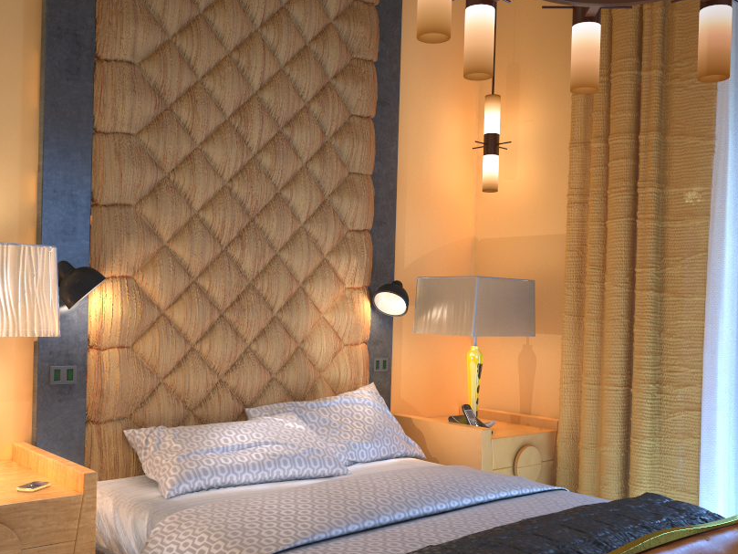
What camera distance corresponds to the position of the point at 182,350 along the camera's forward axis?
3.48 metres

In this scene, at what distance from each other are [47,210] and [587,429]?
8.79 ft

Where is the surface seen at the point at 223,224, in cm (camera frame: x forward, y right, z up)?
(362, -65, 24)

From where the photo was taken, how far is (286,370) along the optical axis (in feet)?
12.7

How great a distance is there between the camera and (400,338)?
448cm

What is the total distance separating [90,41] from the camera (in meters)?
3.27

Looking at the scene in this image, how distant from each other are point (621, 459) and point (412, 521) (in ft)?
5.30

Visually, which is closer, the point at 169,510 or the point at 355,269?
the point at 169,510

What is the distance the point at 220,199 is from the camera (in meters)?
3.62

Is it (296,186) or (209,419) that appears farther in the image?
(296,186)

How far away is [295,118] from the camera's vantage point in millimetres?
3927

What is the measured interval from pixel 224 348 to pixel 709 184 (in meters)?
2.30

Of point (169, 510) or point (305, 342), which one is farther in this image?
point (305, 342)

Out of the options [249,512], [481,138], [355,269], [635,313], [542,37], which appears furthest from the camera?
[481,138]

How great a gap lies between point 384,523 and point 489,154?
8.23ft

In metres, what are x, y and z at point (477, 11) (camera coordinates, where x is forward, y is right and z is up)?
(2.40, 0.32, 0.77)

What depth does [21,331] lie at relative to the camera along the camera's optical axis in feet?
8.36

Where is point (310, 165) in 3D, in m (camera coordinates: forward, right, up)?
(3.98, -0.29, 0.54)

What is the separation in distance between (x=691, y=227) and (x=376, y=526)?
2112 millimetres

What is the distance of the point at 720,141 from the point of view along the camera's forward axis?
12.0 ft

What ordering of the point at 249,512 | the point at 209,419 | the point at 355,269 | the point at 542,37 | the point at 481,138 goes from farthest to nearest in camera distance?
the point at 481,138 > the point at 542,37 > the point at 355,269 > the point at 209,419 > the point at 249,512

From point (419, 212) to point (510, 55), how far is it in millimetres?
1077

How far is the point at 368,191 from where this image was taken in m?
4.20
